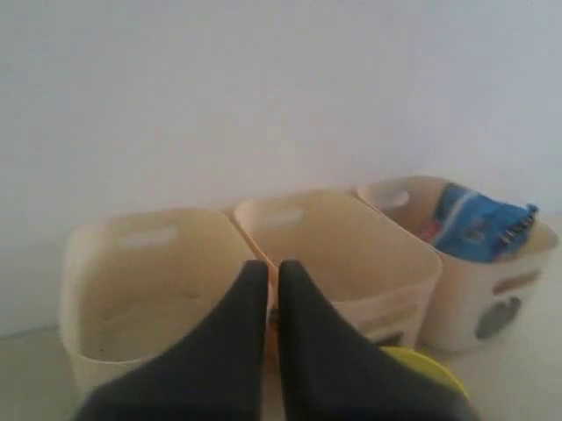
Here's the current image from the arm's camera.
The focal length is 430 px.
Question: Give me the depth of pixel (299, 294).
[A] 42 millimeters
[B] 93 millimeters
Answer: B

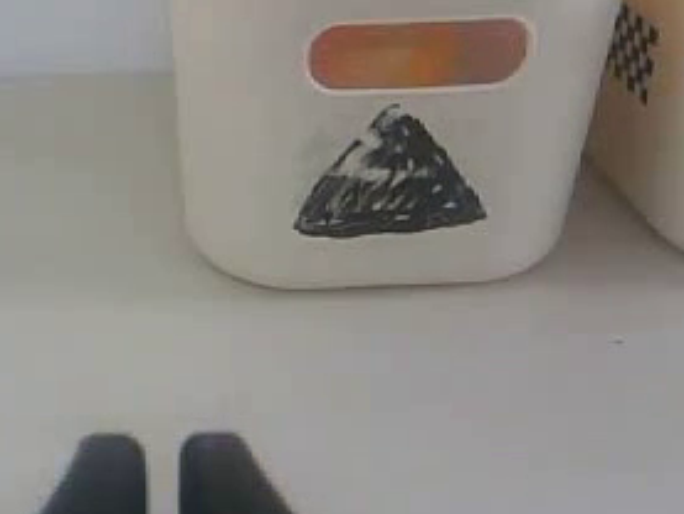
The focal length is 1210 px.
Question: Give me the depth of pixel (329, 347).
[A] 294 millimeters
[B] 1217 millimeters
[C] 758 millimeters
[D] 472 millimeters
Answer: D

